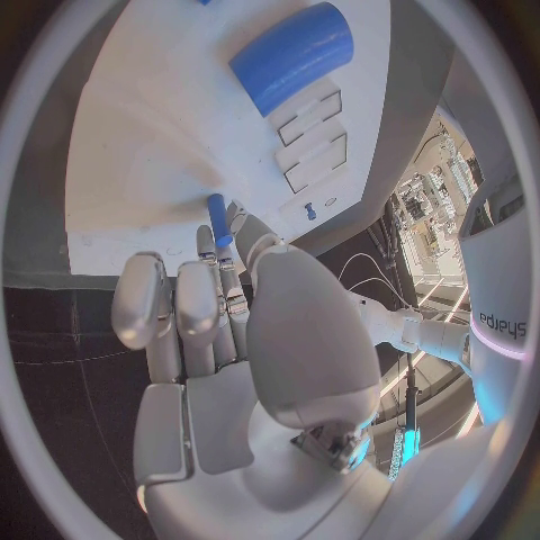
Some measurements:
Which of the small blue peg near x=218, y=219 and the surface at x=225, y=191 is at the greater distance from the camera? -> The surface at x=225, y=191
Depth reading at the surface at x=320, y=241? Give it in cm. -> About 48.1 cm
Answer this for the image: the surface at x=163, y=205 closer to the camera than the surface at x=216, y=144? (Y/N) -> N
